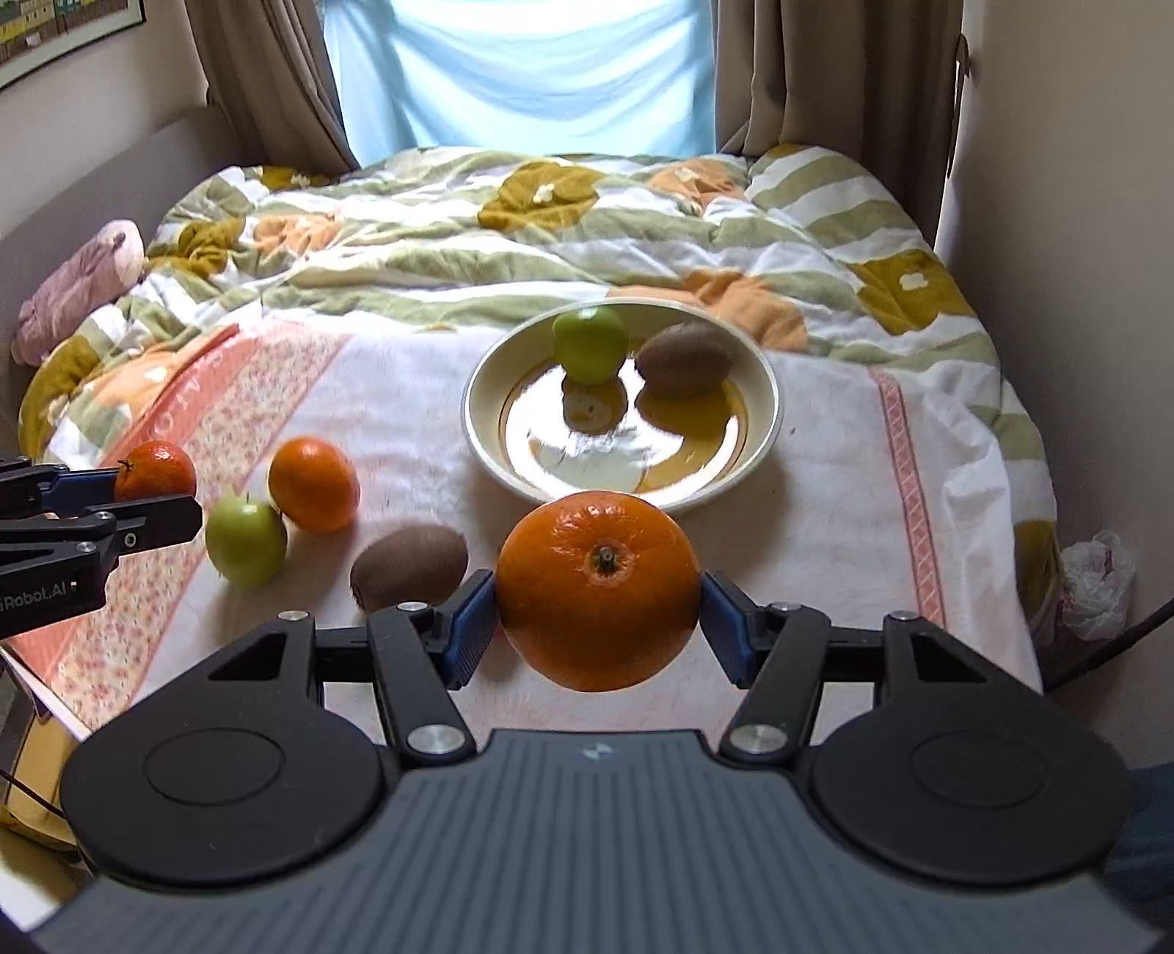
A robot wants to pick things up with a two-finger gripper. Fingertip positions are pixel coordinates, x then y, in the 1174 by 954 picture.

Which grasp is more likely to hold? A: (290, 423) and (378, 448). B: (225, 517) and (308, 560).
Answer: B

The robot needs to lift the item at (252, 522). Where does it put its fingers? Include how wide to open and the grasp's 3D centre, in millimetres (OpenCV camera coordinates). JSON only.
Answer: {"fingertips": [[255, 494], [300, 570]], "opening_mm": 82, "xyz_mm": [-196, 48, 294]}

